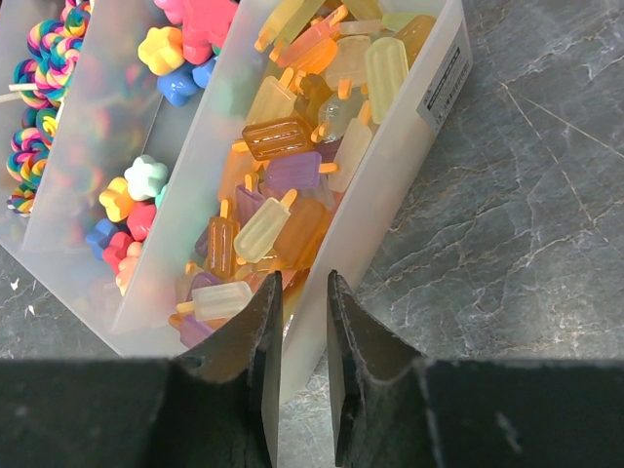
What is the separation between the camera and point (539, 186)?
0.514 ft

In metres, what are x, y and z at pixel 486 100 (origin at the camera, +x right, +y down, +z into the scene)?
(0.068, -0.052, 0.165)

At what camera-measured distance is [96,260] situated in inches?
8.89

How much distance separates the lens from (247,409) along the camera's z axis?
0.165 feet

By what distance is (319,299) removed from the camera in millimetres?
156

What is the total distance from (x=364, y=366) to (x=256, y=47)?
13.3cm

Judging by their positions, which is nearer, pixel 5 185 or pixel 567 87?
pixel 567 87

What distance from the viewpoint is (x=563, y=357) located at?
15.8 cm

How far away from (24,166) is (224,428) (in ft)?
0.799

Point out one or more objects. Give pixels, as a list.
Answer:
- clear divided plastic box (416, 97)

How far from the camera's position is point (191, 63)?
20.1cm

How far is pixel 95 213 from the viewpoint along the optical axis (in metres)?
0.222

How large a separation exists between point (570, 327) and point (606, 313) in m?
0.012

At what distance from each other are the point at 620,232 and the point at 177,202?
6.49 inches

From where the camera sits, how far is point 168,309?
0.191 meters

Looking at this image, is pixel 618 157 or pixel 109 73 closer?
pixel 618 157

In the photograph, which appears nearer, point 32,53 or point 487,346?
point 487,346

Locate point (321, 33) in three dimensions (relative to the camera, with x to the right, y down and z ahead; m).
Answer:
(0.003, -0.073, 0.154)
